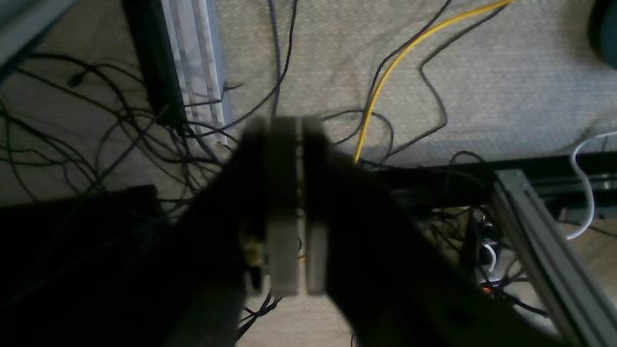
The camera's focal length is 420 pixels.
Find which of the point at [67, 194] and the point at [552, 89] lies farther from the camera.
the point at [67, 194]
Range to the point at [122, 160]? A rough figure will do.
roughly 30 inches
Can you measure the point at [348, 139] to the point at [405, 130]? A rough figure will do.
roughly 4 inches
Q: distance between the point at [67, 194] and the point at [122, 160]? A rough figure will do.
roughly 6 inches
What's the length of the vector from the point at [344, 138] to the point at [526, 96]? A rough figure will do.
roughly 12 inches
